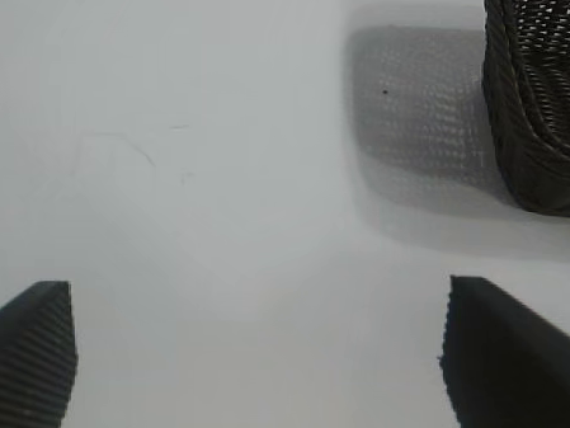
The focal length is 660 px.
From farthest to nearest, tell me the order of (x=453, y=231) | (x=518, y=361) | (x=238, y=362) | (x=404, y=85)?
(x=404, y=85), (x=453, y=231), (x=238, y=362), (x=518, y=361)

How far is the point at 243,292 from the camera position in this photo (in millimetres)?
382

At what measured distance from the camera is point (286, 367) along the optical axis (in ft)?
1.175

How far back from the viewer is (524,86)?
36.8 centimetres

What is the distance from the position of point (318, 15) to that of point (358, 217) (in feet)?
0.647

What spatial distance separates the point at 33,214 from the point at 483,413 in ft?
1.139

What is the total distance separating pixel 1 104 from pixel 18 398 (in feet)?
1.310

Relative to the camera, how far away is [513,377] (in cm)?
9.9

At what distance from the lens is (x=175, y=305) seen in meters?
0.375

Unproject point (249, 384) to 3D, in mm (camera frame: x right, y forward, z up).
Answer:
(-19, 352, -89)

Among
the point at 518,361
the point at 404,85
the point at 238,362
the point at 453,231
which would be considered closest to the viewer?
the point at 518,361

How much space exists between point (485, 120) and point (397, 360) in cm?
19.9

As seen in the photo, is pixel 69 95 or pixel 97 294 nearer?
pixel 97 294

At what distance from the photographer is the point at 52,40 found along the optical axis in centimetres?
49.0

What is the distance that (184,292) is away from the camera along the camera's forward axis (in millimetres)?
379

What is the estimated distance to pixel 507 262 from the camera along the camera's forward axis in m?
0.405

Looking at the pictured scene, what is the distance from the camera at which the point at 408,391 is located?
0.356 metres

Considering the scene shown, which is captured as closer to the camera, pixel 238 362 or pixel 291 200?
pixel 238 362

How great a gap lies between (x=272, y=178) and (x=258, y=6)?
17.6cm

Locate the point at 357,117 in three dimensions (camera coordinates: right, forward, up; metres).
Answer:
(0.052, 0.467, 0.069)

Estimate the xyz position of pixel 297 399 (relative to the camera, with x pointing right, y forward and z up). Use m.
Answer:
(0.006, 0.349, -0.096)

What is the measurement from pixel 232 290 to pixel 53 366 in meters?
0.271

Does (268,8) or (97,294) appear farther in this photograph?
(268,8)
